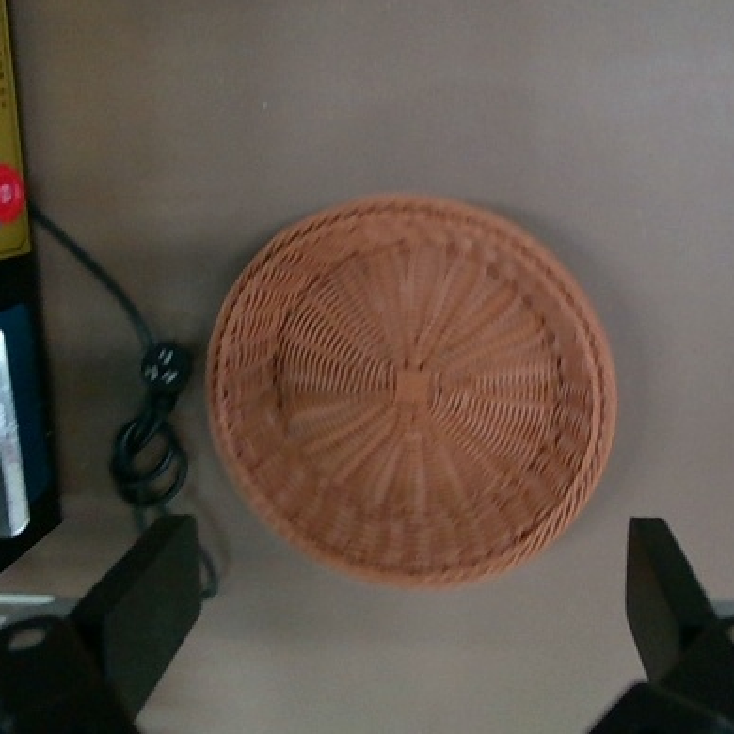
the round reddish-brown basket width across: 11.3 in
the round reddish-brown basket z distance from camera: 21.9 in
